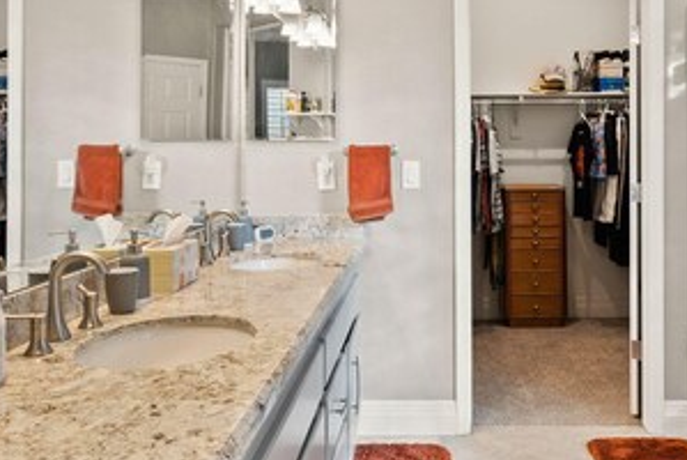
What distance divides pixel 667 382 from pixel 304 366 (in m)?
2.17

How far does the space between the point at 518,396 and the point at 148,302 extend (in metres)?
2.34

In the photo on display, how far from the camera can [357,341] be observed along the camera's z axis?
299 cm

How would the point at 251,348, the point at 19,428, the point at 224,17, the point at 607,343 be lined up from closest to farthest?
the point at 19,428, the point at 251,348, the point at 224,17, the point at 607,343

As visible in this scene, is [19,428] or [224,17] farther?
[224,17]

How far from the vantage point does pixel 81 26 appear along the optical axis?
70.5 inches

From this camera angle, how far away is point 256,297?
194cm

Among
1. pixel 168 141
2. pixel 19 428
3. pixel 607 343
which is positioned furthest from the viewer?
pixel 607 343

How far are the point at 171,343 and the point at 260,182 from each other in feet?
5.22

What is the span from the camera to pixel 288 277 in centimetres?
223

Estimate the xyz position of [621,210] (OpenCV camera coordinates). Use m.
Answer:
(1.92, -0.14, 4.71)

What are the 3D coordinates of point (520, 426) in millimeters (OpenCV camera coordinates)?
(824, 891, 3303)

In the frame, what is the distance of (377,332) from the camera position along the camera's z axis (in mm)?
3291

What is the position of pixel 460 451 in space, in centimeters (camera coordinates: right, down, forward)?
(51, 93, 308)

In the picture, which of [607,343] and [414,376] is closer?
[414,376]

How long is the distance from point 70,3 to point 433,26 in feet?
5.81

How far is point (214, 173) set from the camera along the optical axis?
2925mm

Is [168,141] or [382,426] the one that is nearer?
[168,141]

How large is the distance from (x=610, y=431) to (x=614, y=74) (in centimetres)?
257

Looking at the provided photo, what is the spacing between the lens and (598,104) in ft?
16.0

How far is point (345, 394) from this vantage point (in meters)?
2.40

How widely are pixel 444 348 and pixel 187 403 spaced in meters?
2.23

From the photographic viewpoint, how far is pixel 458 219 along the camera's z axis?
3.18 metres
